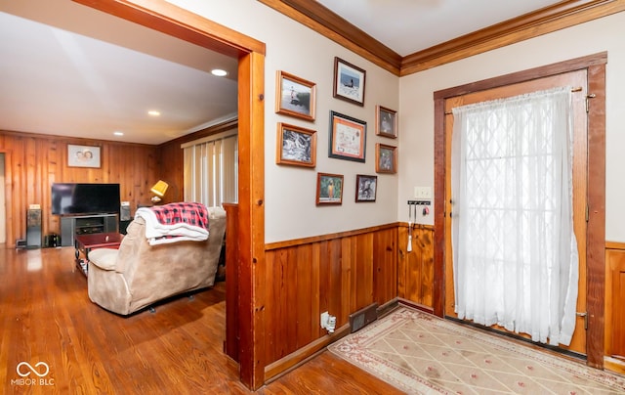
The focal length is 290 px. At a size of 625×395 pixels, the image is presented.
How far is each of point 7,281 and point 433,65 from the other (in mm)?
5669

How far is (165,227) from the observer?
8.59 ft

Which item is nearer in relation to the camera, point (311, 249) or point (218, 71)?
point (311, 249)

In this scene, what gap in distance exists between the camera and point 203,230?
2.97 m

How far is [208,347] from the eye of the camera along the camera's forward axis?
223 cm

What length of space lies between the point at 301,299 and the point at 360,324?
2.41 ft

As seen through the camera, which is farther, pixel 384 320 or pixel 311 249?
pixel 384 320

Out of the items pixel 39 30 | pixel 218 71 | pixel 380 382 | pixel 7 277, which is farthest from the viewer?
pixel 7 277

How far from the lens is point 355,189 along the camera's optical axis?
8.07ft

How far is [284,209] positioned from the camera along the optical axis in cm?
192

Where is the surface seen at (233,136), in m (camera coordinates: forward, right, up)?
(4.81, -1.31, 1.01)

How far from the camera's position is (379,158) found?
268 centimetres

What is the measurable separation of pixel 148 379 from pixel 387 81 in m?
3.01

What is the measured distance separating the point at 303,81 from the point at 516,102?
1.65 m

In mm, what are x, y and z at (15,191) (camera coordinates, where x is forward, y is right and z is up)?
(5840, -6000, 128)

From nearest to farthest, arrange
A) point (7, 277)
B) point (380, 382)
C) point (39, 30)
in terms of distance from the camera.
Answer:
1. point (380, 382)
2. point (39, 30)
3. point (7, 277)

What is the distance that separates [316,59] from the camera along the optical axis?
6.88 ft

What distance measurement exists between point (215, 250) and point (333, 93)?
87.1 inches

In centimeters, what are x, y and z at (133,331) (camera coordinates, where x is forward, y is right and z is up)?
(246, -153, -114)

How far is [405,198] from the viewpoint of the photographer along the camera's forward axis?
2.93 meters

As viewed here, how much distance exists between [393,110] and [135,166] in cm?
685

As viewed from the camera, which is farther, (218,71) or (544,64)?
(218,71)

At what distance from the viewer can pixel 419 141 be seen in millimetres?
2811
